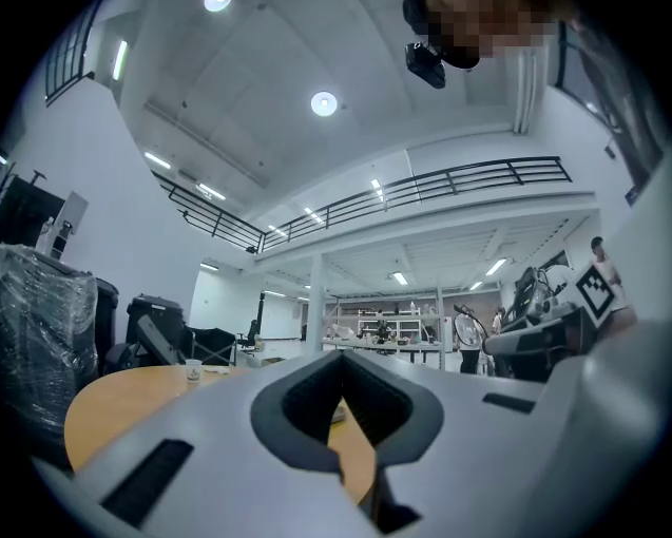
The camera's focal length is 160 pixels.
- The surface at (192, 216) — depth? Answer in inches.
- Roughly 123.6 in
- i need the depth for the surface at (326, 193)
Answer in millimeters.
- Roughly 5309 mm
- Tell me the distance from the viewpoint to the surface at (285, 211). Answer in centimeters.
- Roughly 618.8 cm
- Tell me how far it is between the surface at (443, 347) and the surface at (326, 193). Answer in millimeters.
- Roughly 5439 mm
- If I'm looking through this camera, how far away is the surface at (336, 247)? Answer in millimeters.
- Roughly 2847 mm
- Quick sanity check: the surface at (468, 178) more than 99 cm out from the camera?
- Yep
